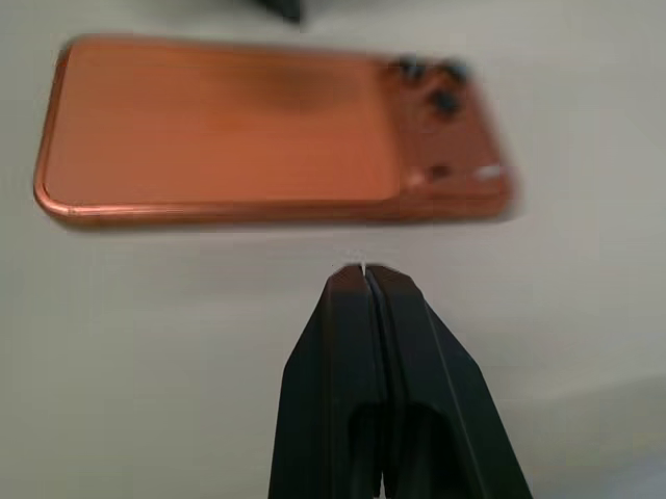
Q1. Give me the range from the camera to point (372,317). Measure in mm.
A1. 71 millimeters.

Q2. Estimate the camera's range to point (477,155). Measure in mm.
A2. 173 millimeters.

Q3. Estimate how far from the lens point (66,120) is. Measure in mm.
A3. 142 millimeters.

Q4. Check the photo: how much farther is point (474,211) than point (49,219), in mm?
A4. 30 millimeters.

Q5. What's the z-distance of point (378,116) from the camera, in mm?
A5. 172 millimeters.

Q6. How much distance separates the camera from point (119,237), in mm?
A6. 137 millimeters.

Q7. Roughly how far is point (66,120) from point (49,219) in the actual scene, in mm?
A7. 36 millimeters.

